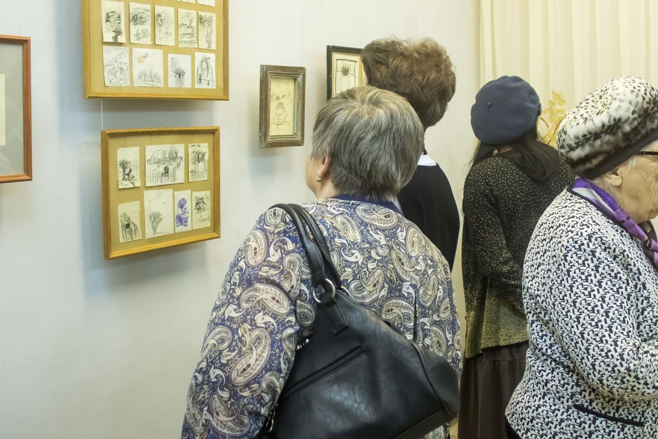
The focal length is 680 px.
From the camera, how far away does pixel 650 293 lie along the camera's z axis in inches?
52.0

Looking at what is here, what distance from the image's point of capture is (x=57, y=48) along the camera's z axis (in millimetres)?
1823

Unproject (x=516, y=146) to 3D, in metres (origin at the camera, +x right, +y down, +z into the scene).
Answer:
(0.59, -0.23, 2.13)

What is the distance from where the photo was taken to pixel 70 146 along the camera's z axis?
188 centimetres

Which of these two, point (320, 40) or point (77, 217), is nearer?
point (77, 217)

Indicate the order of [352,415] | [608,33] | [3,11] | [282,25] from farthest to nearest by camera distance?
[608,33], [282,25], [3,11], [352,415]

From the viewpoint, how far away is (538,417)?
142 cm

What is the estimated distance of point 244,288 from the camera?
44.0 inches

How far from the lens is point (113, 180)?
192 centimetres

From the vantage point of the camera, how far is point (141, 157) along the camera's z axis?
1.98m

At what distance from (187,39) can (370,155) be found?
3.27 feet

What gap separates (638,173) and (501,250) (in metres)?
0.74

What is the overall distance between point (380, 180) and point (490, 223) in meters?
0.90

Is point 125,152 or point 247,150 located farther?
point 247,150

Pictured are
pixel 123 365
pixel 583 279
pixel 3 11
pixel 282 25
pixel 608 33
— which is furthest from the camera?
pixel 608 33

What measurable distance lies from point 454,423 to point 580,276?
2324 millimetres

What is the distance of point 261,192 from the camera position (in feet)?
8.16

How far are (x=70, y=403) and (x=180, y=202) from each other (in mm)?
638

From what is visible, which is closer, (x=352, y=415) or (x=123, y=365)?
(x=352, y=415)

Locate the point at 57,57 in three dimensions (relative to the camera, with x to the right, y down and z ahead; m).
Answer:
(-0.72, -0.43, 1.83)

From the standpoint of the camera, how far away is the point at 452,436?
3.27 m

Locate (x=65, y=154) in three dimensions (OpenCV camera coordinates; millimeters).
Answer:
(-714, -177, 1869)

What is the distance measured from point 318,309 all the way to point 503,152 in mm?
1222
